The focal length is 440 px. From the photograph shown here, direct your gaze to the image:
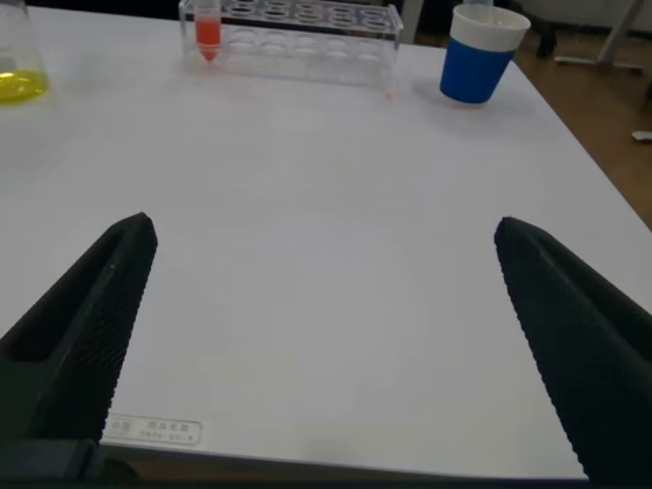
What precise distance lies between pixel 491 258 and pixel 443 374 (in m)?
0.11

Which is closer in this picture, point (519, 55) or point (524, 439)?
point (524, 439)

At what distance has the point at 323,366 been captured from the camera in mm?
248

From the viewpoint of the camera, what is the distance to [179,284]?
0.28m

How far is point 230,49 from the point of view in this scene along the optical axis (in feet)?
1.69

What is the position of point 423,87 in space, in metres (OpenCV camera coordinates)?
(0.115, -0.187, 0.537)

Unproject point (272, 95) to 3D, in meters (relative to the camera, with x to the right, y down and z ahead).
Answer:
(-0.059, -0.162, 0.480)

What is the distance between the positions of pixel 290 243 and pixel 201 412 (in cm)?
13.5

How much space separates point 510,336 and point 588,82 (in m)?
2.88

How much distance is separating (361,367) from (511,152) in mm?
302

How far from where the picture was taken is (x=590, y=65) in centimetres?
280.3

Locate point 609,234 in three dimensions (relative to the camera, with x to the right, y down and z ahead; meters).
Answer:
(0.228, -0.008, 0.372)

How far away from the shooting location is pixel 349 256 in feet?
1.03

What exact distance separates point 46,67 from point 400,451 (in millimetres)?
522

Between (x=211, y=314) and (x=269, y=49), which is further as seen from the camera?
(x=269, y=49)

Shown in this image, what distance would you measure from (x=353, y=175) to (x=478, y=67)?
0.20 metres

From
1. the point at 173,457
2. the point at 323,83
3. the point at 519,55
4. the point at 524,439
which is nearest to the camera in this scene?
the point at 173,457

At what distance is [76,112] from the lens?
1.341 ft

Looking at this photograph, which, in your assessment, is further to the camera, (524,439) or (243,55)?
(243,55)

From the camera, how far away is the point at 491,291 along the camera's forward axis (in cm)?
30.9

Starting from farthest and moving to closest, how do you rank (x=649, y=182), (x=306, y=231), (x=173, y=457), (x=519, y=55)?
(x=519, y=55) → (x=649, y=182) → (x=306, y=231) → (x=173, y=457)

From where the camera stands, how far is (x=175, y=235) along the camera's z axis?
30.7cm

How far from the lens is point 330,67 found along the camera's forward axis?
0.53m
